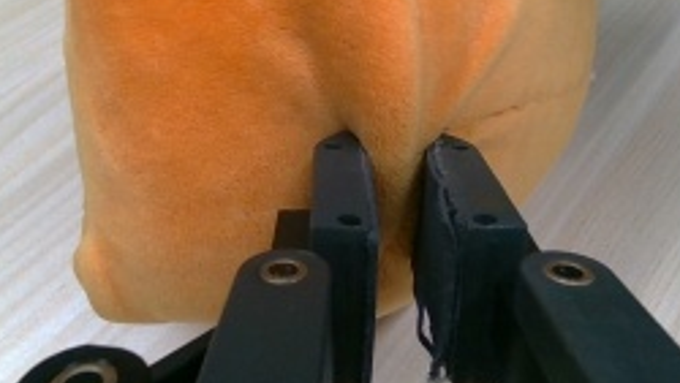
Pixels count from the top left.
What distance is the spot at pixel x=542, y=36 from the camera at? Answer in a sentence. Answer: From where the picture was taken, the spot at pixel x=542, y=36 is about 0.113 meters away.
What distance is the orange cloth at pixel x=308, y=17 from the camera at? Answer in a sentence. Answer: From where the picture was taken, the orange cloth at pixel x=308, y=17 is about 0.091 meters away.
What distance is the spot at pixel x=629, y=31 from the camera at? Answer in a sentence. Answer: From where the picture was taken, the spot at pixel x=629, y=31 is about 0.237 meters away.
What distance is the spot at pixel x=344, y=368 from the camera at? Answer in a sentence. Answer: From where the picture was taken, the spot at pixel x=344, y=368 is about 0.083 meters away.
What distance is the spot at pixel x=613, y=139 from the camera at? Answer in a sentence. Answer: From where the picture was taken, the spot at pixel x=613, y=139 is about 0.206 meters away.
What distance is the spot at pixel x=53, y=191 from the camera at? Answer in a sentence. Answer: From where the picture was taken, the spot at pixel x=53, y=191 is about 0.196 meters away.
